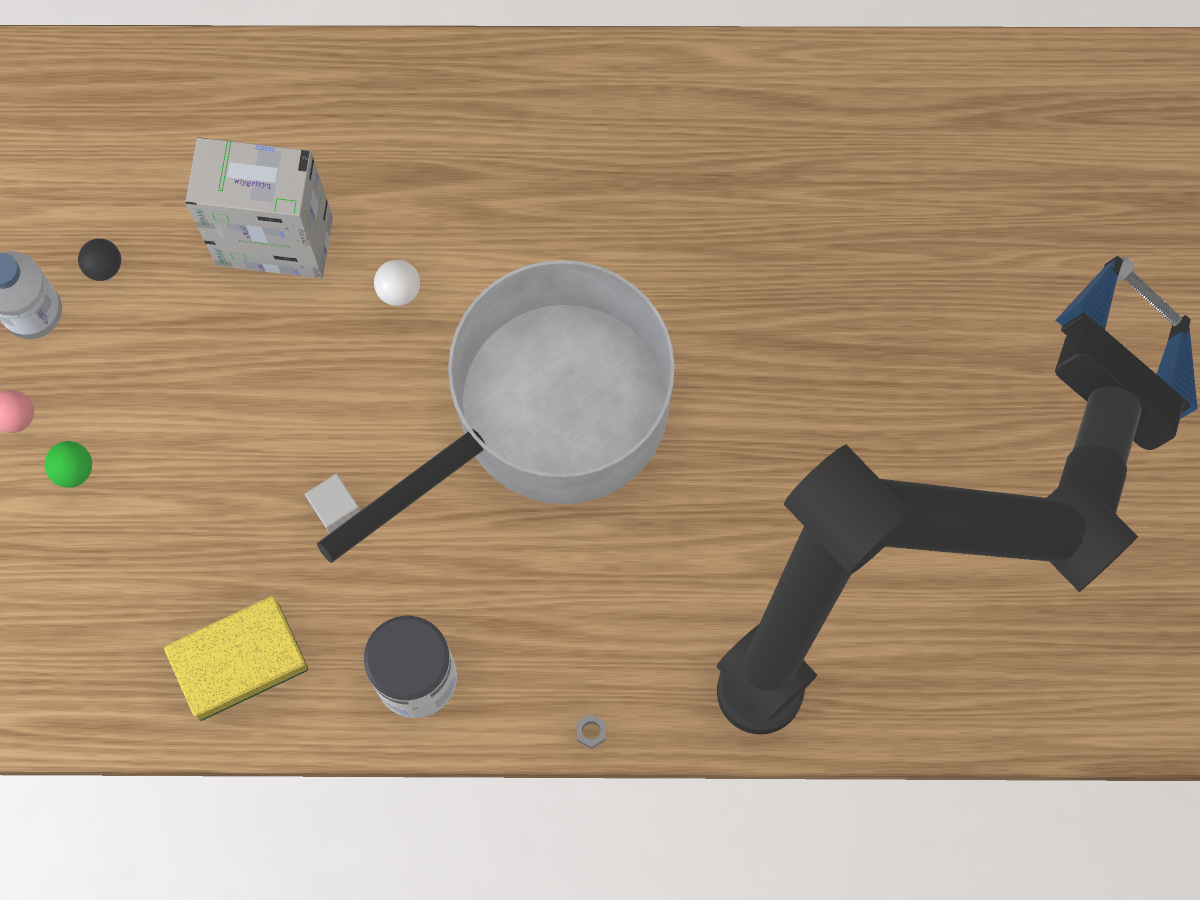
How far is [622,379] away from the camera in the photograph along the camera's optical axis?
7.595 feet

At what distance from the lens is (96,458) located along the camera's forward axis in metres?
2.31

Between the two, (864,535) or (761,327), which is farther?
(761,327)

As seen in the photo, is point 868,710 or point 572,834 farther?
point 572,834

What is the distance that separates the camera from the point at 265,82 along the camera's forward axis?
2.40 m

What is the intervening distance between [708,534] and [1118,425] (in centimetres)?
52.3

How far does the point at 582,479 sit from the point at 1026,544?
552 millimetres

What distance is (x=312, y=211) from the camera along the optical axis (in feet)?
7.36

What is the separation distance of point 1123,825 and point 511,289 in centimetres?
105.7

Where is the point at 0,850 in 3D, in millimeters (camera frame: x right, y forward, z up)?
(-683, 2840, -456)

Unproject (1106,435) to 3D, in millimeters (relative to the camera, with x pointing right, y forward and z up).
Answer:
(375, 1845, 11)

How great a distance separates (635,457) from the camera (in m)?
2.21

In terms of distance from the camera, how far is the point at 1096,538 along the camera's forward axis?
177.5cm

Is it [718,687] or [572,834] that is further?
[572,834]

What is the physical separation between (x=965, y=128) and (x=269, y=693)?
0.84 metres

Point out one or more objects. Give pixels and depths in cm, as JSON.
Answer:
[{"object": "sponge", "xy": [235, 658], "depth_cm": 222.4}, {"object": "block", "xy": [332, 503], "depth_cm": 226.0}]

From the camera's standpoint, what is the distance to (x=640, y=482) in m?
2.29

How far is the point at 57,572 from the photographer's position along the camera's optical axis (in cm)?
227.8
